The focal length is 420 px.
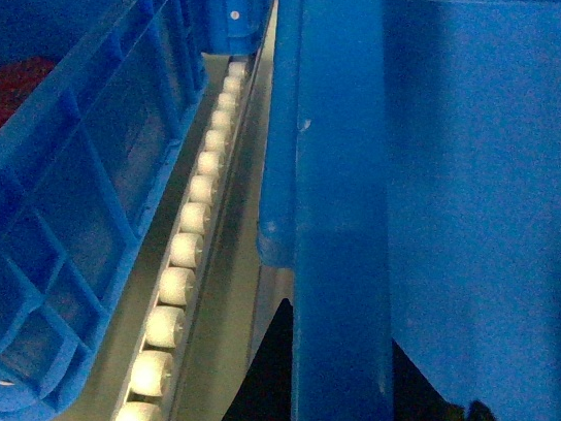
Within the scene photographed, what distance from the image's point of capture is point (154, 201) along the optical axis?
0.367m

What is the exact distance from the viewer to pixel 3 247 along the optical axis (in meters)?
0.192

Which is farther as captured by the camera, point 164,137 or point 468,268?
point 164,137

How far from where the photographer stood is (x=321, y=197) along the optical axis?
0.221 feet

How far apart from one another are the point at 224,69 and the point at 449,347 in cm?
43.2

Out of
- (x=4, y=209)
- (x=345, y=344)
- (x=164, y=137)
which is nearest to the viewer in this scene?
(x=345, y=344)

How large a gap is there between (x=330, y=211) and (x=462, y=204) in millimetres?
191

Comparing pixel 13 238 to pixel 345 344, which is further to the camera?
pixel 13 238

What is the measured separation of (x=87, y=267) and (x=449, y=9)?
0.966 ft

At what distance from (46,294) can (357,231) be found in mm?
216

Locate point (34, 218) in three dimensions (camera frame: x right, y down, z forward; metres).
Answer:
(-0.125, 0.004, 0.212)

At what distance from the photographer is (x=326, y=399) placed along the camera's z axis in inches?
2.49

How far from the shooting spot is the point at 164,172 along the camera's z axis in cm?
39.1

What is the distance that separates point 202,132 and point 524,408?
0.381 meters

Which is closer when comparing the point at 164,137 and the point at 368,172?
the point at 368,172

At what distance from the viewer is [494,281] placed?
0.220 meters

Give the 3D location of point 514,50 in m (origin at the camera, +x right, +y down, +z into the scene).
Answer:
(0.149, -0.103, 0.268)

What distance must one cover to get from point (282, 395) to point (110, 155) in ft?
0.863

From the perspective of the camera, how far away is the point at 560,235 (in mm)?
230

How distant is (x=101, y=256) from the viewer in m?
0.290

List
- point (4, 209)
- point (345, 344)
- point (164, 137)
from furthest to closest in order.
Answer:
1. point (164, 137)
2. point (4, 209)
3. point (345, 344)

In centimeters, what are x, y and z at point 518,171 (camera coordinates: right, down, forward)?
(13.6, -2.2, 23.9)

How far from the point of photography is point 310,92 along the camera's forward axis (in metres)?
0.073
